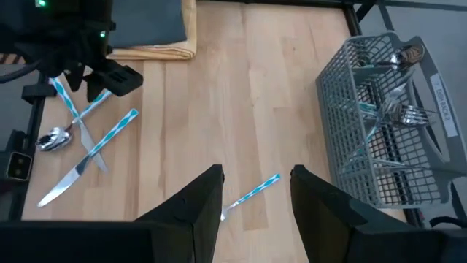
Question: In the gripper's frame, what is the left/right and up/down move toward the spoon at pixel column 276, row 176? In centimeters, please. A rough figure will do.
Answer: The gripper should go 7 cm to the right and 19 cm down.

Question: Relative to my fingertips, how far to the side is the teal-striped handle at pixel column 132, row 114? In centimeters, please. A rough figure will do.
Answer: Estimate: 22 cm to the left.

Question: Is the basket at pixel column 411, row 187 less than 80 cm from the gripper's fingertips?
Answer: Yes.

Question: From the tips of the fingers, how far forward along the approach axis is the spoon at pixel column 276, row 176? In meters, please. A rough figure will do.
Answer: Close to 0.32 m.

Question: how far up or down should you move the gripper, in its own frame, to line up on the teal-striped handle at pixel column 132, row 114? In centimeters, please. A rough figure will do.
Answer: It's 8 cm down in the gripper's frame.

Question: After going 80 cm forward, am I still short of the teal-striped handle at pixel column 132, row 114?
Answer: No.

